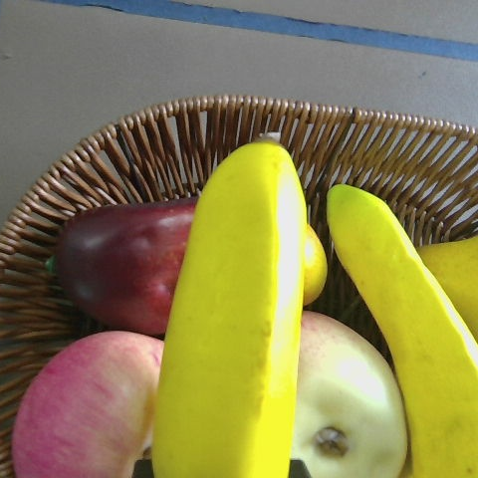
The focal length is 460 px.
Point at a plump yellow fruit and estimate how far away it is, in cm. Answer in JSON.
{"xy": [227, 390], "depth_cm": 10.7}
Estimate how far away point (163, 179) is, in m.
0.229
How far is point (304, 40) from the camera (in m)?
0.258
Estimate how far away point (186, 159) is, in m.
0.226
